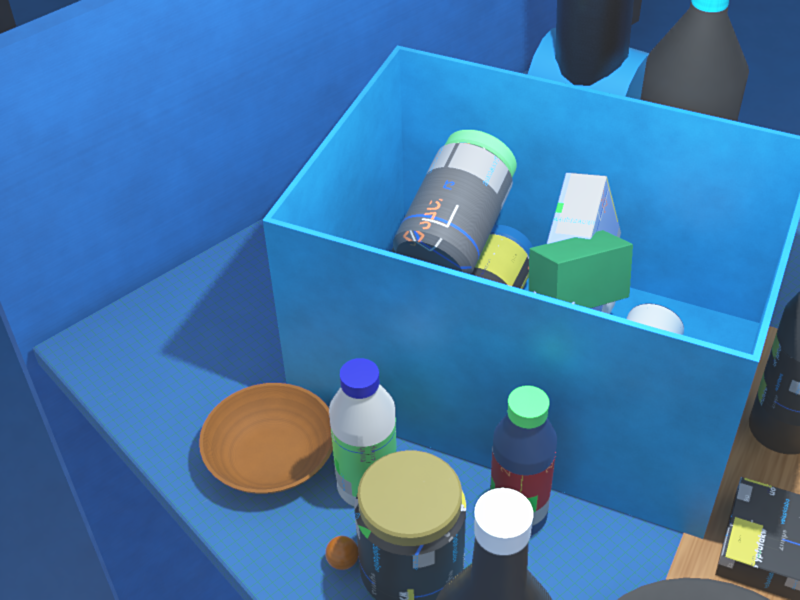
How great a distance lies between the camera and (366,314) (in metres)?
0.897

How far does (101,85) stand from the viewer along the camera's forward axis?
0.984 metres

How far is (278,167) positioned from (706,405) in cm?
56.3

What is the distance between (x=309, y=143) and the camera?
1.206m

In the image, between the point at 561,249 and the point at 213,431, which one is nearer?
the point at 561,249

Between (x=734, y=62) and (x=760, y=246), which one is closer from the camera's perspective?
(x=734, y=62)

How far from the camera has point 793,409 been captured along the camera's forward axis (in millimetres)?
932

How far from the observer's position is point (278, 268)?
0.903m

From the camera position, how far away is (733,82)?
3.136ft

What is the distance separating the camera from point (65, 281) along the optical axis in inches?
42.45

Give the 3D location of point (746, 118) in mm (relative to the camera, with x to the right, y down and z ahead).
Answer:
(798, -418, 2590)

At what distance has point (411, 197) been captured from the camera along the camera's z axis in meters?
1.154

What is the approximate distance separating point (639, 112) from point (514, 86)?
11.4 centimetres

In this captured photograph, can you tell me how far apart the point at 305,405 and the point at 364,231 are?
0.183 meters

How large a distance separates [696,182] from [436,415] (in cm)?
31.1

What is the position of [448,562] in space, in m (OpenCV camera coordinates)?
(0.036, 0.196, 0.841)

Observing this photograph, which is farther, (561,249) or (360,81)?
(360,81)
